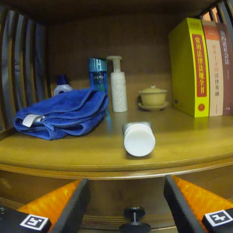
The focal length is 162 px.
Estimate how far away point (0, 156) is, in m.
0.189
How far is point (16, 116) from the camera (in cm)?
27.3
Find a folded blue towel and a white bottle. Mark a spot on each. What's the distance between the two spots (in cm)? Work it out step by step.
Folded blue towel: at (62, 114), depth: about 27.0 cm
White bottle: at (138, 139), depth: about 18.2 cm
Difference across the image: about 12.9 cm
Depth difference = 27.0 - 18.2 = 8.8 cm
Straight-line distance = sqrt(difference across the image^2 + depth difference^2) = sqrt(12.9^2 + 8.8^2) = 15.6 cm
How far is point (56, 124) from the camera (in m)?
0.249
